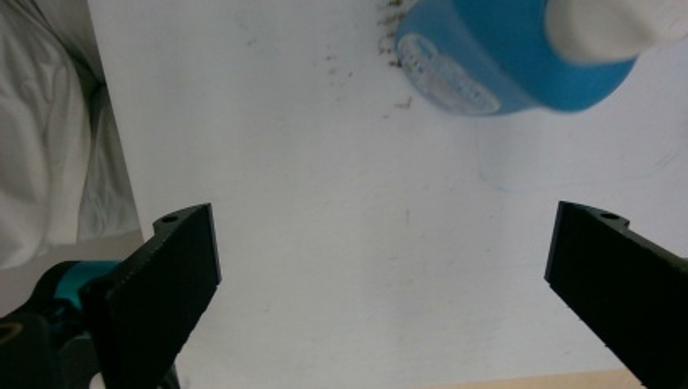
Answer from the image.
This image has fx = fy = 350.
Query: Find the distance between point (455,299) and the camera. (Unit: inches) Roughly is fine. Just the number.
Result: 13
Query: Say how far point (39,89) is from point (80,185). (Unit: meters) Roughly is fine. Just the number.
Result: 0.11
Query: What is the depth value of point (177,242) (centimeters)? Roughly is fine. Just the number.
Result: 8
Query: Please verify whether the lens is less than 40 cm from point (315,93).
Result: Yes
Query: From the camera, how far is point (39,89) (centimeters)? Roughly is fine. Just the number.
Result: 36
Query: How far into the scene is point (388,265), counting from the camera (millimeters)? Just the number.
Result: 325
